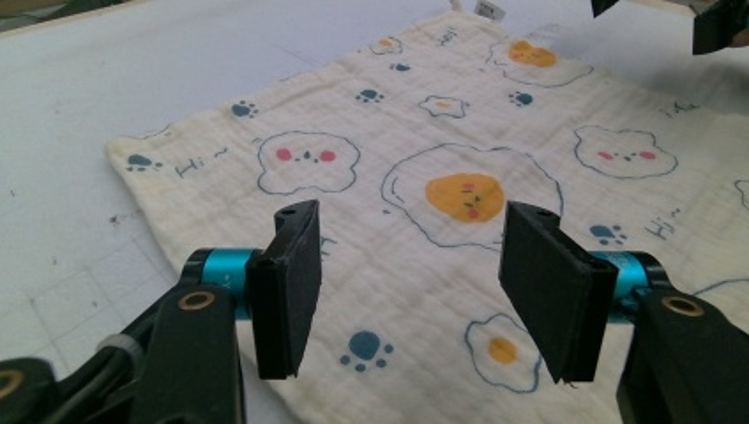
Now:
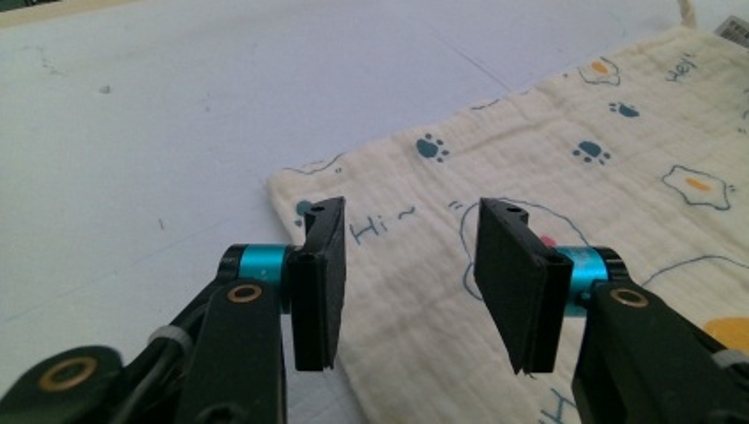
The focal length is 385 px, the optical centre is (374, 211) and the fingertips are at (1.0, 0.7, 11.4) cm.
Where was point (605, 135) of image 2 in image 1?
[381, 84]
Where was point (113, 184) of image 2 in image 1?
out of view
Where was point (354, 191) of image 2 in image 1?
[179, 145]
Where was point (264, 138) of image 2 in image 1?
[105, 122]
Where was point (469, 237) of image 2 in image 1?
[264, 157]
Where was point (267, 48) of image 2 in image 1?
[113, 62]
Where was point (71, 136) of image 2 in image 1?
out of view
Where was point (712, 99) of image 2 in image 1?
[465, 54]
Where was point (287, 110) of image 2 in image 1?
[127, 101]
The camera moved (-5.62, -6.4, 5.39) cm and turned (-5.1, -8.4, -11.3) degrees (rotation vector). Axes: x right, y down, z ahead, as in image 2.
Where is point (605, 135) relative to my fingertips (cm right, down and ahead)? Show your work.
Same point in image 1: (381, 84)
Lens distortion: small
With the camera's turn undone = (381, 84) rotated by (5.1, 8.4, 11.3) degrees = (469, 52)
Disparity in x = 469 - 605 = -136 px
Pixels from centre = 469 - 374 = 95 px
Depth = (focal length × move right - pixels from centre × move ahead) / disparity = (385 × (-5.62) - 95 × 5.39) / (-136) = (-2163.7 - 512.05) / (-136) = -2675.75 / (-136) = 19.7 cm
Right of the camera = (x - centre x) × depth / focal length = (605 - 374) × 19.7 / 385 = 11.8 cm
Down from the camera = (y - centre y) × depth / focal length = (135 - 211) × 19.7 / 385 = -3.9 cm
Offset = (right, down, depth) - fingertips = (11.8, -3.9, 19.7) - (1.0, 0.7, 11.4) = (10.8, -4.6, 8.3) cm
Between the fingers? no
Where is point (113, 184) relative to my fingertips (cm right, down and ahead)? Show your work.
Same point in image 1: out of view, so can't triangulate
Depth by eye ≈ 16.1 cm
Right of the camera = (x - centre x) × depth / focal length = (113 - 374) × 16.1 / 385 = -10.9 cm
Down from the camera = (y - centre y) × depth / focal length = (184 - 211) × 16.1 / 385 = -1.1 cm
Offset = (right, down, depth) - fingertips = (-10.9, -1.1, 16.1) - (1.0, 0.7, 11.4) = (-11.9, -1.8, 4.7) cm
Between the fingers? no
